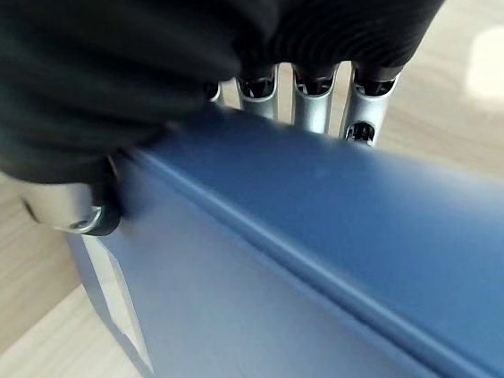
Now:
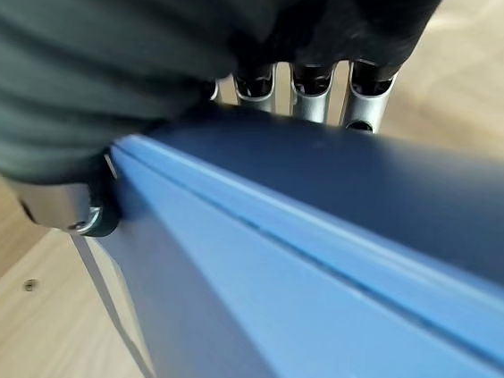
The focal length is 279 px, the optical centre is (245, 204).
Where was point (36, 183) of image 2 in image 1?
on the gripper
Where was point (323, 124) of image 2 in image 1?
on the gripper
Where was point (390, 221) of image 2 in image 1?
on the gripper
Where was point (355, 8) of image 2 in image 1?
on the gripper
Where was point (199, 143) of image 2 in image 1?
on the gripper
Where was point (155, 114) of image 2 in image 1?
on the gripper
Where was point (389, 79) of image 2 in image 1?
on the gripper
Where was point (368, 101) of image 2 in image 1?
on the gripper
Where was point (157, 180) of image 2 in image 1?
moved
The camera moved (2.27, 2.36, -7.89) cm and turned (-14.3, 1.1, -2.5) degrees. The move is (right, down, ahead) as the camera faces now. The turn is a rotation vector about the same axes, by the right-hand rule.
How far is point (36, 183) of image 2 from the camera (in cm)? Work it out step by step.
Match in image 1: it moves with the camera, so can't triangulate
Depth ~ 7.7 cm
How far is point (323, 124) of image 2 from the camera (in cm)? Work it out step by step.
Match in image 1: it moves with the camera, so can't triangulate
Depth ~ 8.5 cm
